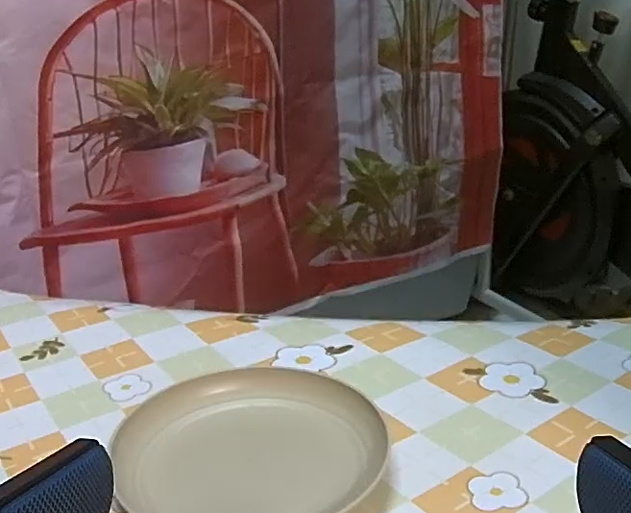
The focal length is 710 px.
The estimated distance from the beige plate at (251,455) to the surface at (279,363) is 5 inches.
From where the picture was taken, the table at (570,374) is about 22 inches away.
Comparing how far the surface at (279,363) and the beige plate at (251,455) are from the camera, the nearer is the beige plate at (251,455).
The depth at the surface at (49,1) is 37 inches.
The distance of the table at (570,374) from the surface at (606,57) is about 50 inches.
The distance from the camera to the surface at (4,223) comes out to 39 inches.
